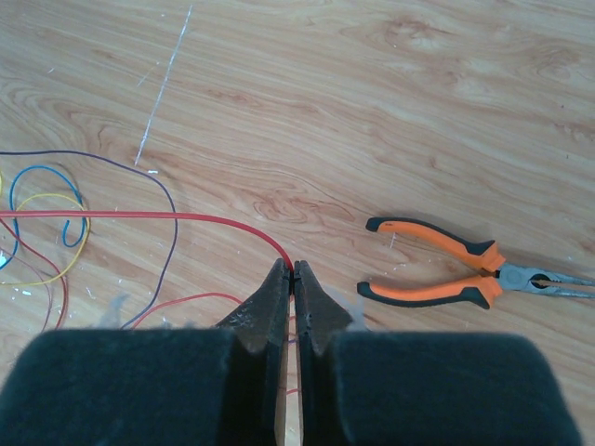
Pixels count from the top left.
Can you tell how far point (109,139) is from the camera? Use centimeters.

33.3 cm

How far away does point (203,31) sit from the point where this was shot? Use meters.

0.343 m

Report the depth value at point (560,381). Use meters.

0.243 m

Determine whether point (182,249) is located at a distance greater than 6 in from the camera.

yes

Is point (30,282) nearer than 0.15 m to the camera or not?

no

